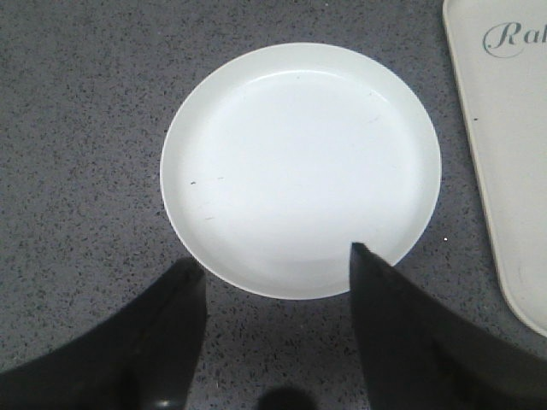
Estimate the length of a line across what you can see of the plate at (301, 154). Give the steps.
Physical span: about 18.3 cm
Opposite edges: (179, 237), (419, 102)
Span in the image = sqrt((419 - 179)^2 + (237 - 102)^2) = 275 px
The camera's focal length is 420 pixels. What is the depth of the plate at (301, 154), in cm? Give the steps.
Depth = focal length * physical span / span in the image = 420 * 18.3 / 275 = 27.9 cm
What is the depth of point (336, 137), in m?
0.30
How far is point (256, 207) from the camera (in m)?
0.29
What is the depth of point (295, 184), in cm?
29.3
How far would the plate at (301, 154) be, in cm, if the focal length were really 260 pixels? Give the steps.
Depth = focal length * physical span / span in the image = 260 * 18.3 / 275 = 17.3 cm
